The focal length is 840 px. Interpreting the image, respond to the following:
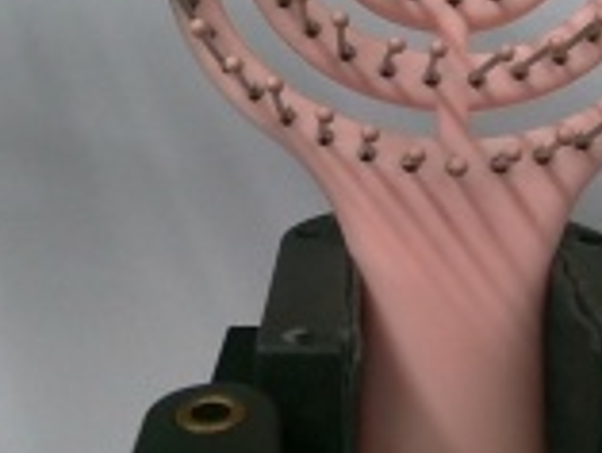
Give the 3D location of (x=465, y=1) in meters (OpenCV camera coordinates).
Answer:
(0.015, -0.020, 0.074)

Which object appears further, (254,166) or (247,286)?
(254,166)

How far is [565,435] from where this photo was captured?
0.078 m

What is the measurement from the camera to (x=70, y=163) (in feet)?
0.808

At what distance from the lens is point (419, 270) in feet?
0.265

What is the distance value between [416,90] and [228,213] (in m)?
0.156

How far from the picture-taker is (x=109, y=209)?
234 millimetres

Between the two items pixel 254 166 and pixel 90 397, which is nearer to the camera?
pixel 90 397

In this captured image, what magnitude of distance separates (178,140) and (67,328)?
6.8 cm

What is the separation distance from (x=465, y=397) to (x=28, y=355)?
14.8 cm

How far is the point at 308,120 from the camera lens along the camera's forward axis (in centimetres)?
7.9

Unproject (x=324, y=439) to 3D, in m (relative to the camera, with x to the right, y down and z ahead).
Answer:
(0.002, 0.018, 0.070)

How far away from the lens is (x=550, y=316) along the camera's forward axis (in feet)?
0.271

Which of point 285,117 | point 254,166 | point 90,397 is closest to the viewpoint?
point 285,117

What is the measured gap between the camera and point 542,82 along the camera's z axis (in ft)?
0.248

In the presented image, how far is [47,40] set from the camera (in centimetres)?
28.6

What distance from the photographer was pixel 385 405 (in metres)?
0.084

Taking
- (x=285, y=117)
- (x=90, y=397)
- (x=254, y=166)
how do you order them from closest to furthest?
(x=285, y=117)
(x=90, y=397)
(x=254, y=166)

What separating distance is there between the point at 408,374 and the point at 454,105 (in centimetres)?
2.7

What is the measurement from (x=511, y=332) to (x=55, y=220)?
17.5cm

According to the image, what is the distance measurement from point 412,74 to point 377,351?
0.028m

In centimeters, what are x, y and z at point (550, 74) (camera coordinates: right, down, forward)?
(2.3, -1.4, 7.5)

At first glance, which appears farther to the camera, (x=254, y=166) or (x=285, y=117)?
(x=254, y=166)
